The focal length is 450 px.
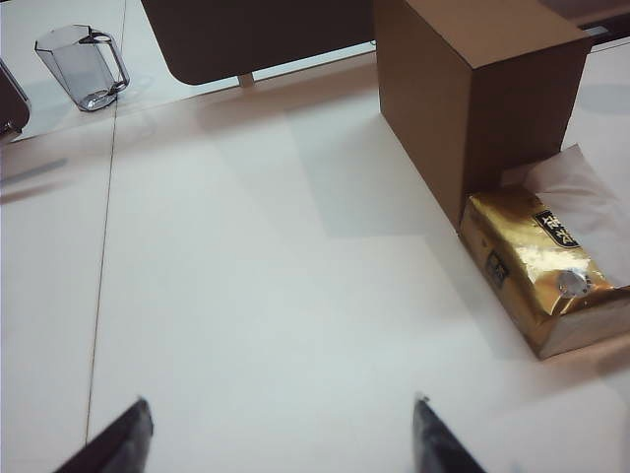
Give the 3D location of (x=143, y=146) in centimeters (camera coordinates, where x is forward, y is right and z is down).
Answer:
(62.2, -25.0, -12.7)

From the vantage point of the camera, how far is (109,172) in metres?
0.590

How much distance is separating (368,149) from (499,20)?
22.9 centimetres

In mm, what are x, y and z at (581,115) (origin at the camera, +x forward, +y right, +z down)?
(535, 307, -145)

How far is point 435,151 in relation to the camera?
1.414ft

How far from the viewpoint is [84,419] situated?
360 millimetres

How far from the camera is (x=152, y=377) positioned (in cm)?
37.7

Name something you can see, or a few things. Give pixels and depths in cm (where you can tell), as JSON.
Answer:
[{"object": "clear glass mug", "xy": [84, 64]}, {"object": "upright brown cardboard box", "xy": [472, 99], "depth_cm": 32.7}, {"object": "gold tissue pack", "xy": [546, 286], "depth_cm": 31.9}]

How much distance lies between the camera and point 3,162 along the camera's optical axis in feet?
2.107

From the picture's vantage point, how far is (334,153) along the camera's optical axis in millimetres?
553

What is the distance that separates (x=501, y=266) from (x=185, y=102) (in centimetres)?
53.6

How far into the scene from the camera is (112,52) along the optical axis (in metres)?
0.665

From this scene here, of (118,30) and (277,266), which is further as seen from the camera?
(118,30)

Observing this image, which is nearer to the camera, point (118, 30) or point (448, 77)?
point (448, 77)

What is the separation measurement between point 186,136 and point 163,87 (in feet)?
0.550

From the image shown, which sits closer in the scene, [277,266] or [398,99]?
[277,266]

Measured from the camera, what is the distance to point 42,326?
16.92 inches

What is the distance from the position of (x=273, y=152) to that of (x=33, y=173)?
333mm
